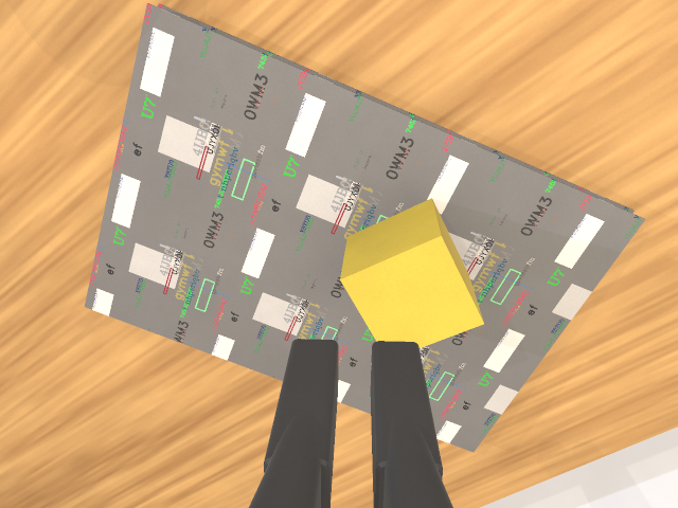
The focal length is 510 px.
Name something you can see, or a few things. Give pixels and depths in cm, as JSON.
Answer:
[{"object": "cube", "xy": [410, 278], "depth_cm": 19.0}, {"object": "book", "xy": [284, 202], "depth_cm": 22.5}]

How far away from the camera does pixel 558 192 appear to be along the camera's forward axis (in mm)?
213

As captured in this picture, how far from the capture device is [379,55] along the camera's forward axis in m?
0.207

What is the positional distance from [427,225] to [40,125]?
7.09 inches

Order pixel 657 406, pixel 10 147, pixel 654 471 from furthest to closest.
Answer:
pixel 654 471 > pixel 657 406 > pixel 10 147

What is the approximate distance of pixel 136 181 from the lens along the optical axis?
0.227 m

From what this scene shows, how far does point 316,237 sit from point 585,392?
0.546 ft

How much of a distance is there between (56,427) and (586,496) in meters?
0.362

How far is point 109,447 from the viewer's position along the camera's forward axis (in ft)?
1.041

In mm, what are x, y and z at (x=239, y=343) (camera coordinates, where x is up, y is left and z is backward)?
(-46, 51, -260)

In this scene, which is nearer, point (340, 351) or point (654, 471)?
point (340, 351)

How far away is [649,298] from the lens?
0.798 feet

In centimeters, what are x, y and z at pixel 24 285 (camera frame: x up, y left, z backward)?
(-1.7, 16.7, -27.0)

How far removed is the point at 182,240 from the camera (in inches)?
9.36

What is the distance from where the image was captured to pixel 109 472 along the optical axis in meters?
0.327

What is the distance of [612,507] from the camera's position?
34.8 centimetres

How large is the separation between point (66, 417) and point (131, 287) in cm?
12.0

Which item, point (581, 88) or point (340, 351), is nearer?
point (581, 88)
